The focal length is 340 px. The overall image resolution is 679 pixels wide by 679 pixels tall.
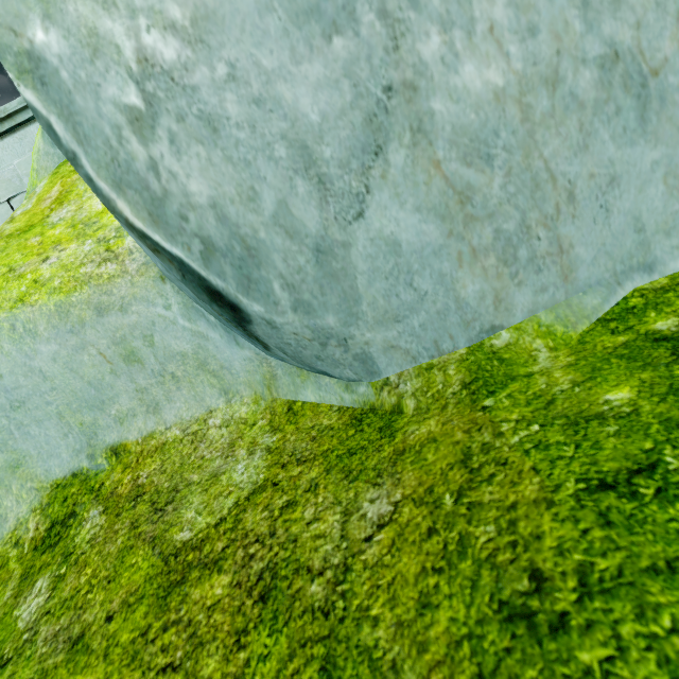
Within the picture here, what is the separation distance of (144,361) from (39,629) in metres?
0.75

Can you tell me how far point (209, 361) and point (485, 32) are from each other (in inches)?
45.7

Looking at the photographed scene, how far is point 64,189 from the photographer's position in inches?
68.9

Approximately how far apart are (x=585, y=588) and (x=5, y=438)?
1617mm

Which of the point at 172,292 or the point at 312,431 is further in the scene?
the point at 172,292

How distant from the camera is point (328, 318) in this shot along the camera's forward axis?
0.85 metres

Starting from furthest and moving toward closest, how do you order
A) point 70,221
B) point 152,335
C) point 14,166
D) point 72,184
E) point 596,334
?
point 14,166 > point 72,184 > point 70,221 > point 152,335 > point 596,334

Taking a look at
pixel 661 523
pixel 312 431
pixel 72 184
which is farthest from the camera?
pixel 72 184

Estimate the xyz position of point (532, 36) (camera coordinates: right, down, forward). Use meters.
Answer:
(0.39, -0.62, 0.69)

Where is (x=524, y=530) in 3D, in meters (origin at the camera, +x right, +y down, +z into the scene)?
(0.30, 0.32, 0.56)

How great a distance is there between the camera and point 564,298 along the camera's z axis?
83cm

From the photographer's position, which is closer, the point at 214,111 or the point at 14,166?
the point at 214,111

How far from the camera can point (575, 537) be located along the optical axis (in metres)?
0.52

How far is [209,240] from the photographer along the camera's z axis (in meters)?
0.82

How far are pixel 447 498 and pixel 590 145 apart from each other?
801mm

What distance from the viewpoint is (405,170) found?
751mm

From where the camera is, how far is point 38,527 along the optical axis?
1.07 meters

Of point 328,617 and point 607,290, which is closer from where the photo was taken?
point 328,617

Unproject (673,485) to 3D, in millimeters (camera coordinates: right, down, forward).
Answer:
(508, 222, 517)

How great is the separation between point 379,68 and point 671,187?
2.29 feet

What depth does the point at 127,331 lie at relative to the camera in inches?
47.6

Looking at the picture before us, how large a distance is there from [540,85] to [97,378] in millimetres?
1522

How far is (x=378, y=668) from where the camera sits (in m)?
0.54
